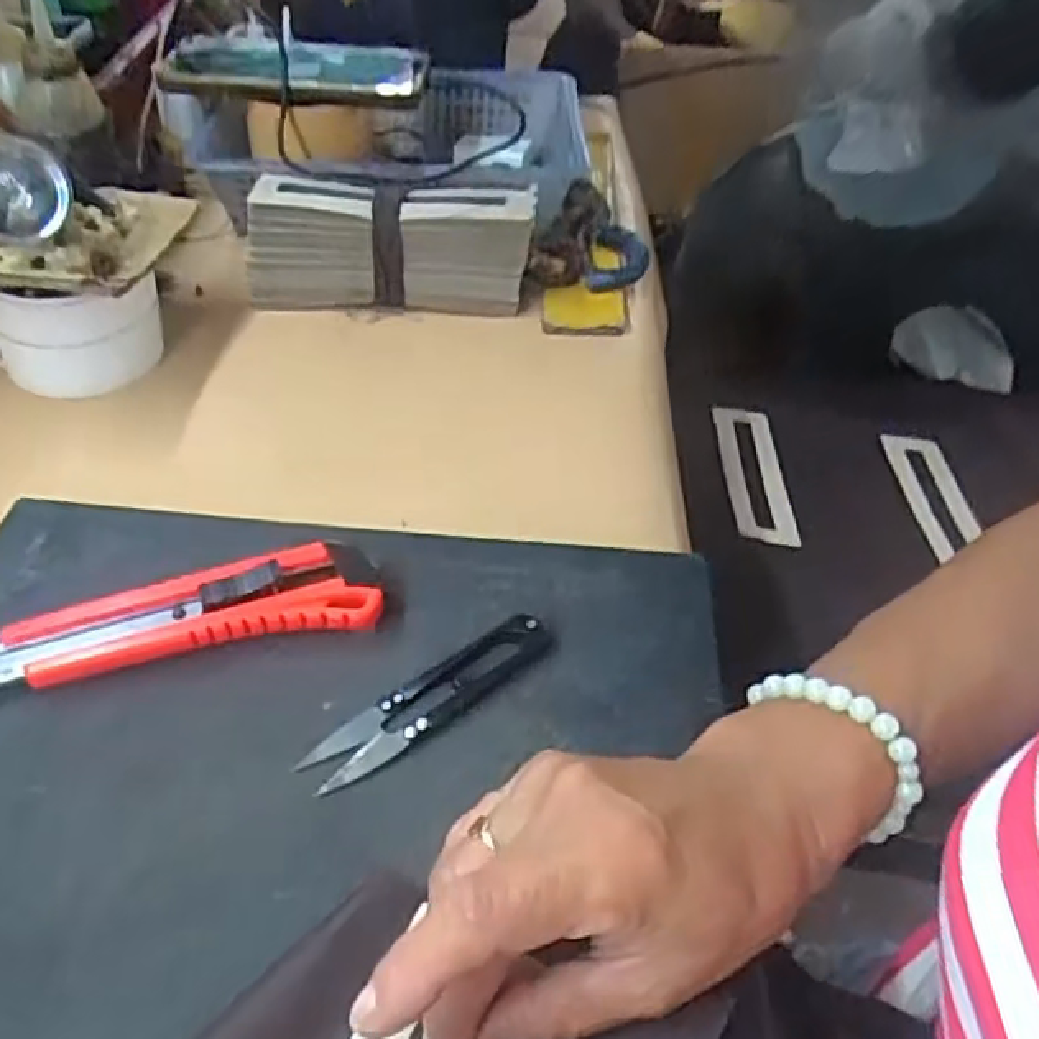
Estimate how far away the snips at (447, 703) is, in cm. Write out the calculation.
Edge pixels: (297, 770), (539, 618)
Real span ≈ 10.1 cm
Apparent span = sqrt((539 - 297)^2 + (770 - 618)^2) = 286 px
Focal length ≈ 950 px
Distance = focal length * real span / apparent span = 950 * 10.1 / 286 = 33.5 cm
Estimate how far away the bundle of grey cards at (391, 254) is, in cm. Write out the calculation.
Edge pixels: (245, 240), (530, 251)
Real span ≈ 16.7 cm
Apparent span = sqrt((530 - 245)^2 + (251 - 240)^2) = 285 px
Distance = focal length * real span / apparent span = 950 * 16.7 / 285 = 55.7 cm
